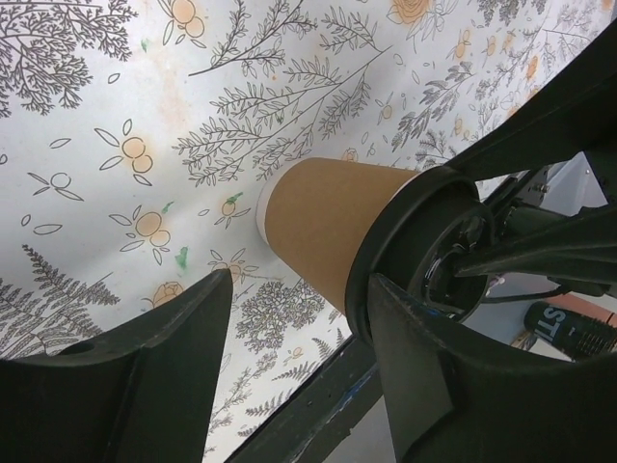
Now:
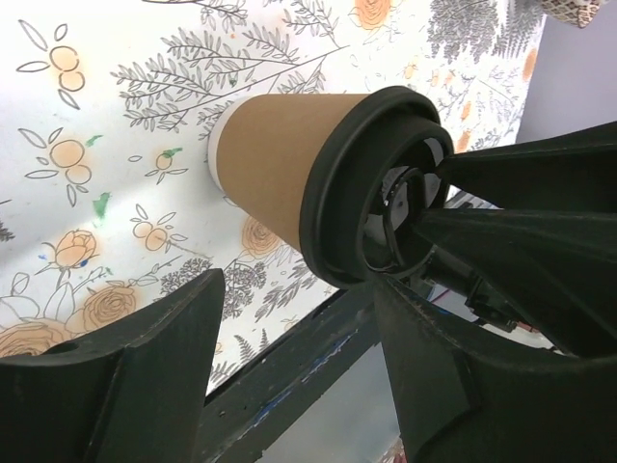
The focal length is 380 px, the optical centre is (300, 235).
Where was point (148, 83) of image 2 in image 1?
[205, 145]
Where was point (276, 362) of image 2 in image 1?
[353, 352]
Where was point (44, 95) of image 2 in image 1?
[123, 182]
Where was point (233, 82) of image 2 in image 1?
[281, 119]
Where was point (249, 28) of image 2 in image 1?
[288, 65]
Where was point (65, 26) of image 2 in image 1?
[129, 121]
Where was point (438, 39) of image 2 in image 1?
[491, 3]
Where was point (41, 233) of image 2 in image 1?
[139, 292]
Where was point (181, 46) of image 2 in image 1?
[229, 103]
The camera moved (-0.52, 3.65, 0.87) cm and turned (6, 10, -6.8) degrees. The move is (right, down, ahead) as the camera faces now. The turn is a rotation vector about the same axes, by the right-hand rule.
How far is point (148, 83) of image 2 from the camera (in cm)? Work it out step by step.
Same point in image 1: (205, 145)
Lens distortion: small
Without the rotation = (205, 145) rotated by (-6, -10, 6.8) degrees = (143, 167)
Parallax in y = 167 − 83 = 84 px
Pixels from centre = 167 − 235 = -68 px
Depth = (focal length × move down − pixels from centre × move ahead) ÷ parallax = (380 × 3.65 − (-68) × 0.87) ÷ 84 = (1387 − (-59.16)) ÷ 84 = 1446.16 ÷ 84 = 17.2 cm
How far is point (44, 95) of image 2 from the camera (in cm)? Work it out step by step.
Same point in image 1: (123, 182)
Lens distortion: small
Without the rotation = (123, 182) rotated by (-6, -10, 6.8) degrees = (43, 192)
Parallax in y = 192 − 95 = 97 px
Pixels from centre = 192 − 235 = -43 px
Depth = (focal length × move down − pixels from centre × move ahead) ÷ parallax = (380 × 3.65 − (-43) × 0.87) ÷ 97 = (1387 − (-37.41)) ÷ 97 = 1424.41 ÷ 97 = 14.7 cm
